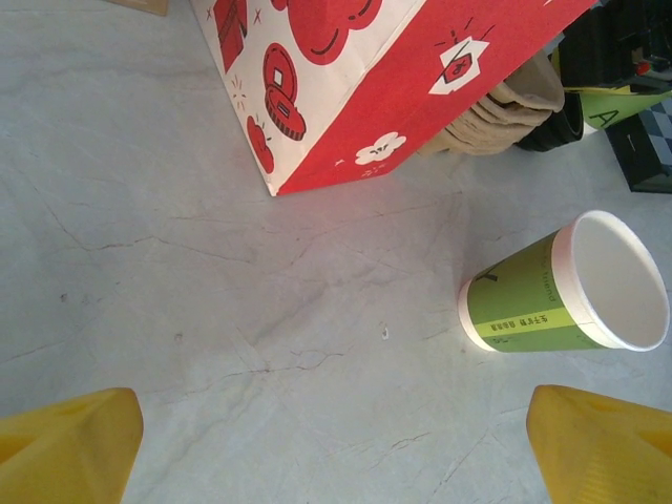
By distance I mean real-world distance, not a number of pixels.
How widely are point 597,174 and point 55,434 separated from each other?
1.909 ft

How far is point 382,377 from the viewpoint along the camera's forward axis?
10.89 inches

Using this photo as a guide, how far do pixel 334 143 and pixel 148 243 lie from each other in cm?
12.2

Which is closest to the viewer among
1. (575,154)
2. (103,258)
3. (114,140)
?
(103,258)

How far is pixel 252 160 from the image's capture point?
288 millimetres

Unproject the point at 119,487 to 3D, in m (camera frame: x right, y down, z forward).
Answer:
(-0.044, 0.049, 0.086)

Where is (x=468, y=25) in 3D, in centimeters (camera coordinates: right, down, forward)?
(6.2, -10.2, 18.3)

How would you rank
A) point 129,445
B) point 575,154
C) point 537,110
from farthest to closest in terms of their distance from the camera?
point 575,154, point 537,110, point 129,445

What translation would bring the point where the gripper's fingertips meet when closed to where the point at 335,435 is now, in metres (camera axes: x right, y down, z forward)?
(0.002, 0.075, 0.157)

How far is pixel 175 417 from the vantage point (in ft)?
0.71

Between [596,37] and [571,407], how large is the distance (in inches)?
13.59

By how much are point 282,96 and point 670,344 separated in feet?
1.60

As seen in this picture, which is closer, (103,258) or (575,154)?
(103,258)

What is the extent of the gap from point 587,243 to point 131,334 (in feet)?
0.96

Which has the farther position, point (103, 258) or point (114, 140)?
point (114, 140)

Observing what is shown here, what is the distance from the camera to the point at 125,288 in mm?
225

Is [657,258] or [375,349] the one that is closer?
[375,349]

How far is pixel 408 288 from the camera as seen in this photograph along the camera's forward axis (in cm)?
31.1

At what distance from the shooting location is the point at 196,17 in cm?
30.8

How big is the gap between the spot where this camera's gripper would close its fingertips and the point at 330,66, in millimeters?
159

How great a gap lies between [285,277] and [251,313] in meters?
0.03

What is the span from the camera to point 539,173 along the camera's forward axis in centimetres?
44.0

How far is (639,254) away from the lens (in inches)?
10.59

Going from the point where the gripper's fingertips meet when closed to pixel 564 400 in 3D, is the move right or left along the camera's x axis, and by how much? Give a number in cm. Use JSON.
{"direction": "right", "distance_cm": 4.5}

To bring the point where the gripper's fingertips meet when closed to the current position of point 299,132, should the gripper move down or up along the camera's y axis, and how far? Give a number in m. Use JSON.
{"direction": "up", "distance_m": 0.103}

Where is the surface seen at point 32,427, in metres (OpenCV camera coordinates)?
(-0.052, 0.031, 0.072)

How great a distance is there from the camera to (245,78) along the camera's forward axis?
0.26m
